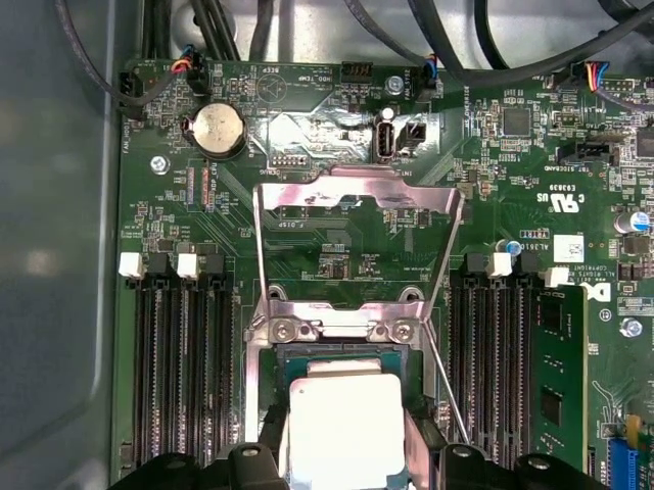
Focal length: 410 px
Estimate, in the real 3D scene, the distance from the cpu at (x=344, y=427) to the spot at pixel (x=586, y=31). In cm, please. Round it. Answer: 20
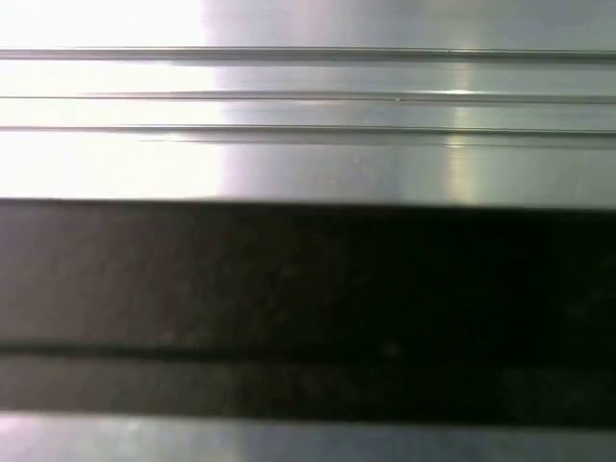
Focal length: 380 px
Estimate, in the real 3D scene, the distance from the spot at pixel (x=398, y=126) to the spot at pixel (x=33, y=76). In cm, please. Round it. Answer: 19
